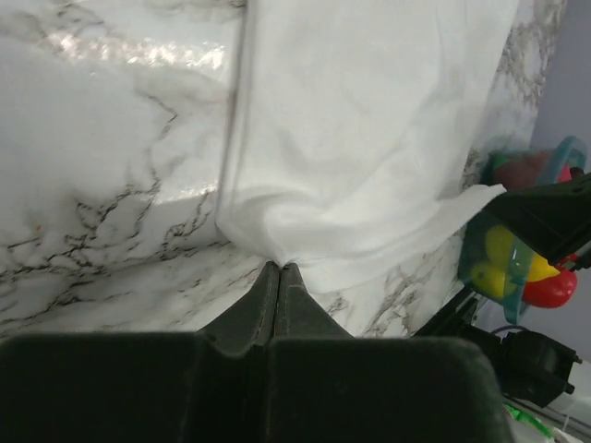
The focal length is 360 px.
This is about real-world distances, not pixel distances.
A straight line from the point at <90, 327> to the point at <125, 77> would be 9.2 centimetres long.
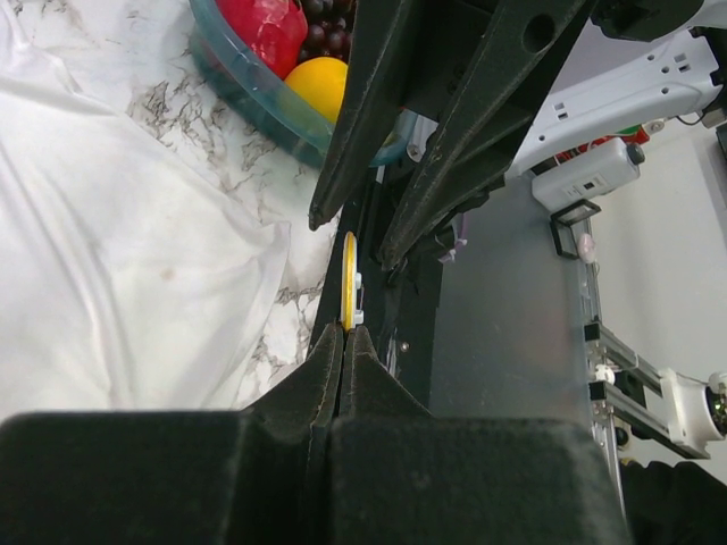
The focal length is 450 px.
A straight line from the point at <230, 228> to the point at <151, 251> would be 7.2 centimetres long.
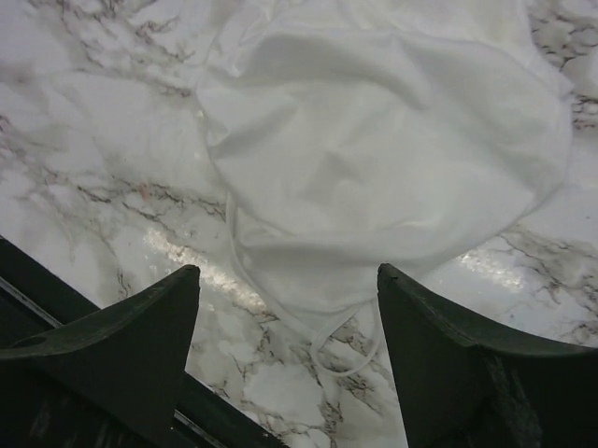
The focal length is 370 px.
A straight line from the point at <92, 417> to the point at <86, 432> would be 0.3 centimetres long.
